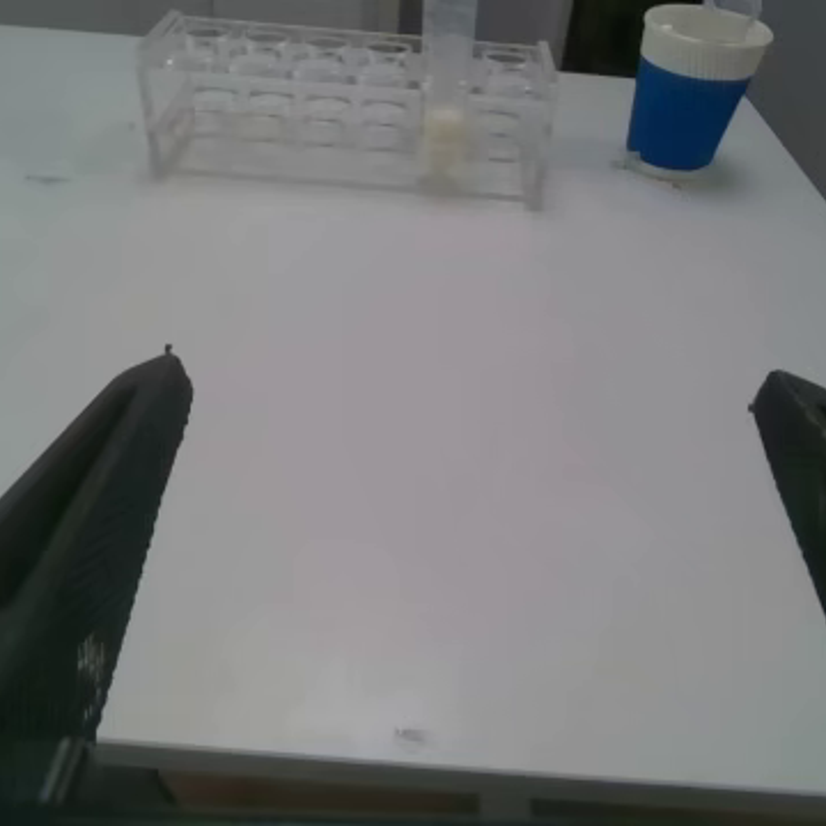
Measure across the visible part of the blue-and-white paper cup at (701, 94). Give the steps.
Physical size: about 6.3 cm
Edges: (637, 85), (739, 100)
Size in pixels = sqrt((739 - 637)^2 + (100 - 85)^2) = 103 px
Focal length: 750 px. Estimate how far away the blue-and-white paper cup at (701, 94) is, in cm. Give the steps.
Distance from the camera = focal length * physical size / size in pixels = 750 * 6.3 / 103 = 45.9 cm
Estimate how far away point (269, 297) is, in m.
0.37
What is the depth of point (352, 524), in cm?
27.6
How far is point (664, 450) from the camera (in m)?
0.31
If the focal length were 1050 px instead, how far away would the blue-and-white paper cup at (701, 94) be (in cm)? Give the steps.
Distance from the camera = focal length * physical size / size in pixels = 1050 * 6.3 / 103 = 64.2 cm
